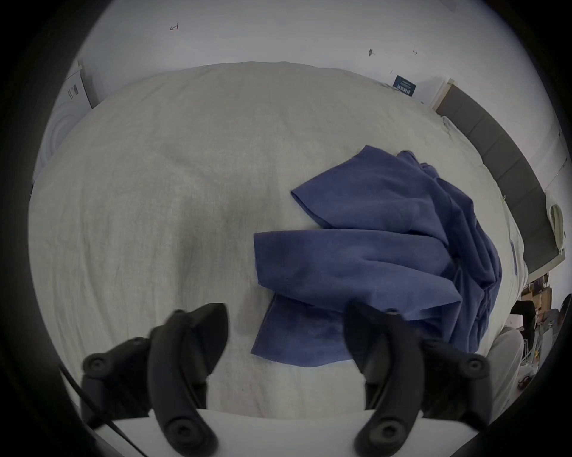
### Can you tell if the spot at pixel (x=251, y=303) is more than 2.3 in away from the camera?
yes

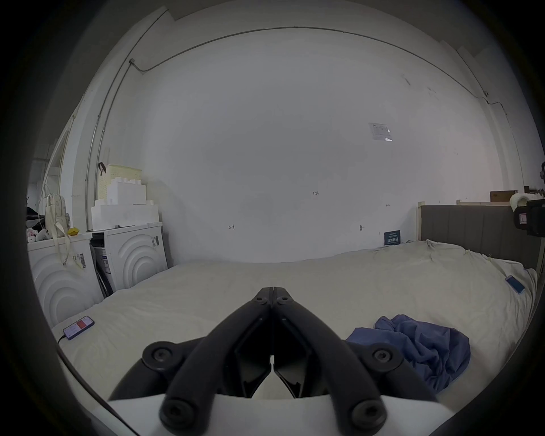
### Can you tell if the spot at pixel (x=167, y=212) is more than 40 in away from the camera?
yes

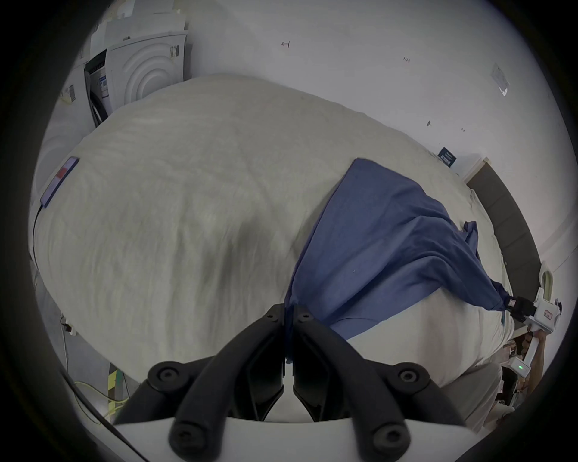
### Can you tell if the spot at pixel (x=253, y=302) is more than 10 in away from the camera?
no

